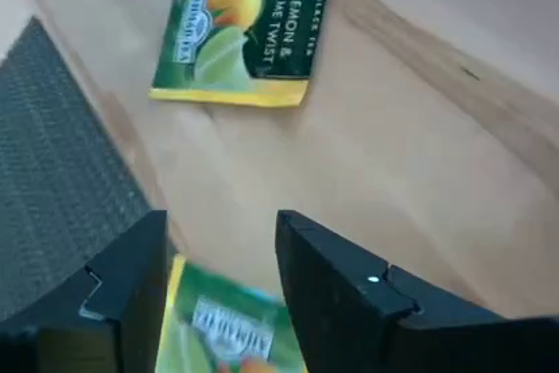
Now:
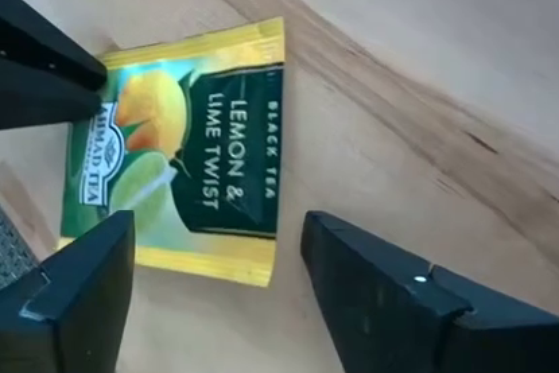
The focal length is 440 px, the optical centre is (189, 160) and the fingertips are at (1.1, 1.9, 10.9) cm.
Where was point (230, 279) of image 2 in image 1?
[274, 105]
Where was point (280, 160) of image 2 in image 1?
[319, 33]
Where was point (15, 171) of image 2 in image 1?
[119, 98]
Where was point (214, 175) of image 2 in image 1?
[273, 41]
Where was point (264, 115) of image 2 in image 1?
[313, 4]
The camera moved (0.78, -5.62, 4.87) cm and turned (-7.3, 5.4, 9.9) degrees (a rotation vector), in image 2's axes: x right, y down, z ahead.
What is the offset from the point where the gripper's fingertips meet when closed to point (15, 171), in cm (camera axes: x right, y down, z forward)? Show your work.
In image 1: (119, 98)
Lens distortion: small
With the camera's turn undone = (119, 98) rotated by (7.3, -5.4, -9.9) degrees = (58, 55)
Parallax in y = 55 - 171 = -116 px
Pixels from centre = 55 - 160 = -105 px
Depth = (focal length * move down - pixels from centre * move ahead) / parallax = (440 * (-5.62) - (-105) * 4.87) / (-116) = (-2472.8 - (-511.35)) / (-116) = -1961.45 / (-116) = 16.9 cm
Right of the camera = (x - centre x) * depth / focal length = (15 - 189) * 16.9 / 440 = -6.7 cm
Down from the camera = (y - centre y) * depth / focal length = (171 - 160) * 16.9 / 440 = 0.4 cm
From the fingertips = (right, down, depth) - fingertips = (-6.7, 0.4, 16.9) - (1.1, 1.9, 10.9) = (-7.8, -1.5, 6.0) cm
Between the fingers? no
